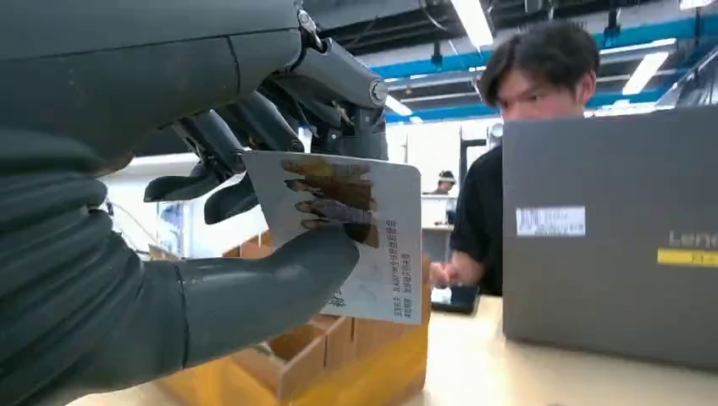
1. Give the depth of point (398, 334) relative to the camera. Use centimeters.
27.9
